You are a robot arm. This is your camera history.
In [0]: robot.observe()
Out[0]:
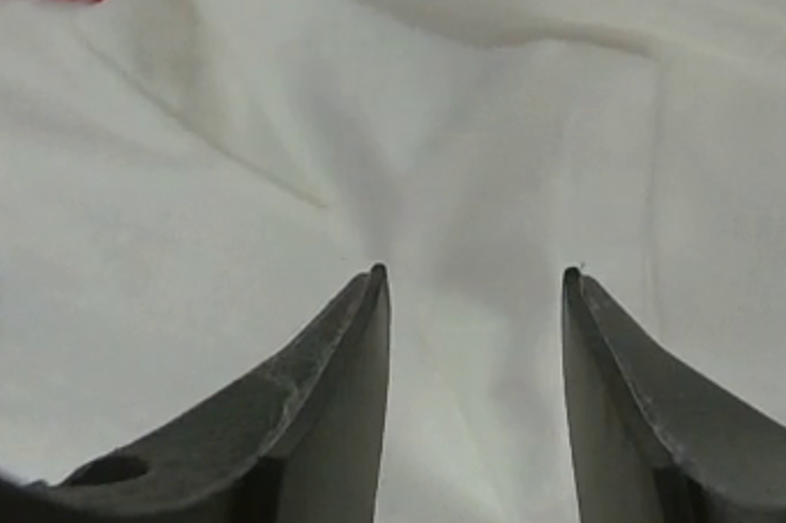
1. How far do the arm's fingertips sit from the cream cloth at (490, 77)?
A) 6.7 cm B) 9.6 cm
B
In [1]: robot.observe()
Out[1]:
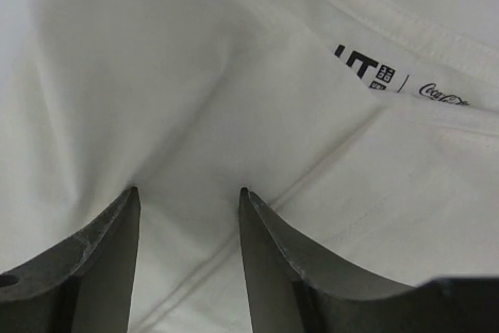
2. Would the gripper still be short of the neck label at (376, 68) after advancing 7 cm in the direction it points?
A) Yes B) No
B
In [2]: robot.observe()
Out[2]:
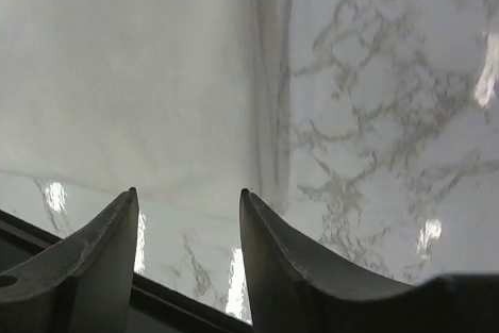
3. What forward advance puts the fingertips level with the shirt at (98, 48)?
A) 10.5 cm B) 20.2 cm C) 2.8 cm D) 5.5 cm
A
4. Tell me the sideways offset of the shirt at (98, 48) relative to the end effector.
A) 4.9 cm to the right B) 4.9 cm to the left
B
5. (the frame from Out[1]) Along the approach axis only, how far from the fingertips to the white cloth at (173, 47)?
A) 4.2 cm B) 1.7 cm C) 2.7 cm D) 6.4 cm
A
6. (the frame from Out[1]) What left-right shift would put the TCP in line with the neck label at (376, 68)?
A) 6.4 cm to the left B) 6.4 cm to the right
B
